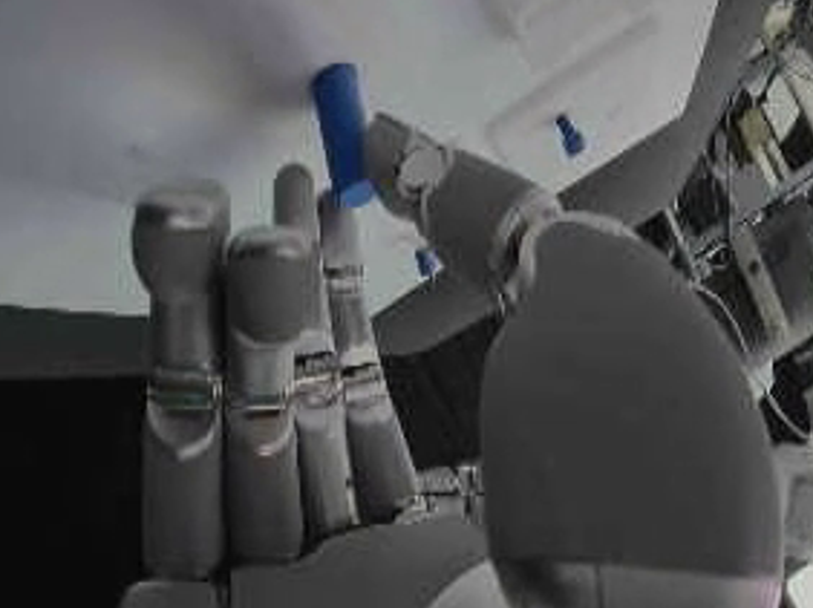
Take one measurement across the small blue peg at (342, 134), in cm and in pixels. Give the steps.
True span ≈ 4.4 cm
Endpoints: (331, 64), (355, 206)
Apparent span = sqrt((355 - 331)^2 + (206 - 64)^2) = 144 px
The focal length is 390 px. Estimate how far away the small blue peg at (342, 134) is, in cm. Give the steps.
Depth = focal length * true span / apparent span = 390 * 4.4 / 144 = 11.9 cm
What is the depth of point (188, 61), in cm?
9.9
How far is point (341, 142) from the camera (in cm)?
11.8
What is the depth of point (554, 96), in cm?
19.9
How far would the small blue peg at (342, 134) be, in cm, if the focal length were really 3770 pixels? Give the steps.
Depth = focal length * true span / apparent span = 3770 * 4.4 / 144 = 115.2 cm
